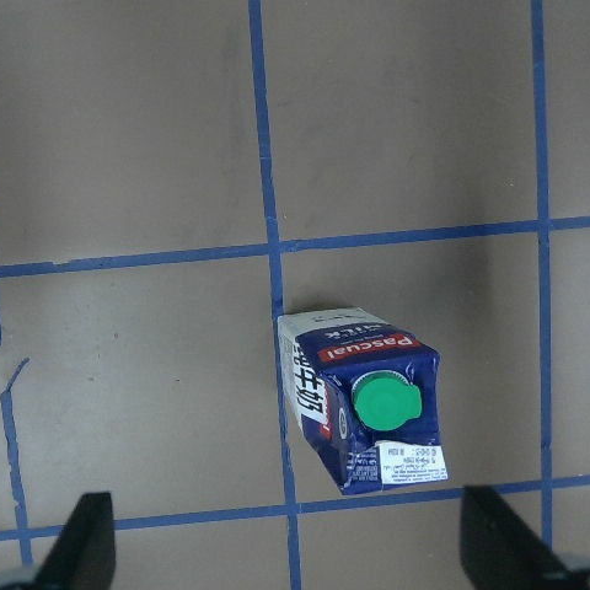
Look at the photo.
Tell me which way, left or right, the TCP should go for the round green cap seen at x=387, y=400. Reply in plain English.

To grasp the round green cap seen at x=387, y=400, the jaws have to slide right.

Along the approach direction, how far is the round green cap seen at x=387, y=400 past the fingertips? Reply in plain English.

The gripper's remaining advance to be level with the round green cap seen at x=387, y=400 is 15.2cm.

